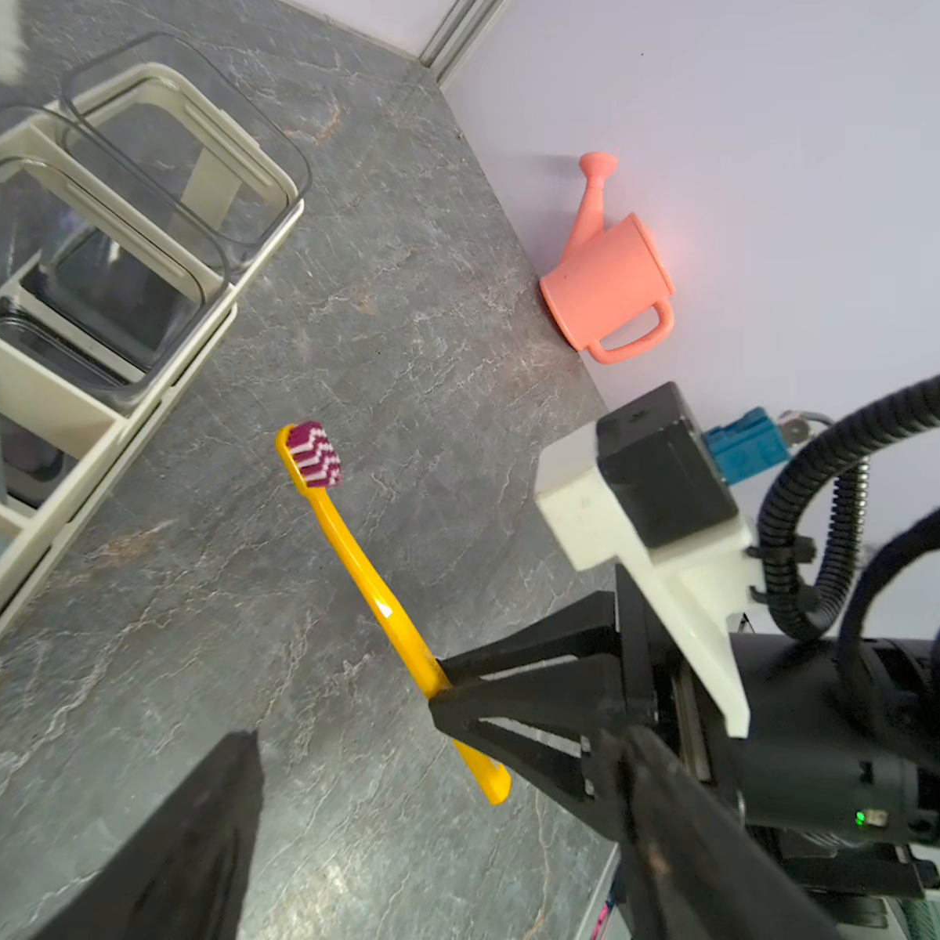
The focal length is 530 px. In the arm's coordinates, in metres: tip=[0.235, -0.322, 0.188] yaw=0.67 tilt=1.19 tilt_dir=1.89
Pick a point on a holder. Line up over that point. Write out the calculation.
Holder: pixel (74, 422)
Going straight down, the gripper lands at: (145, 805)
Gap right in the image ≈ -0.070 m
Gap up in the image ≈ 0.078 m
Image right, in the arm's axes = (cos(yaw), sin(yaw)) = (cos(0.67), sin(0.67)) = (0.784, 0.621)
Image up, in the arm's axes = (-sin(yaw), cos(yaw)) = (-0.621, 0.784)
Move = gap right × image right + gap up × image up = -0.070 × (0.784, 0.621) + 0.078 × (-0.621, 0.784) = (-0.103, 0.018) m
New position = tip + move = (0.235, -0.322) + (-0.103, 0.018) = (0.132, -0.304) m
Length of the move = √((-0.103)² + 0.018²) = 0.105 m
Lined up already (within 0.02 m)? 0.105 ≥ 0.02, so no
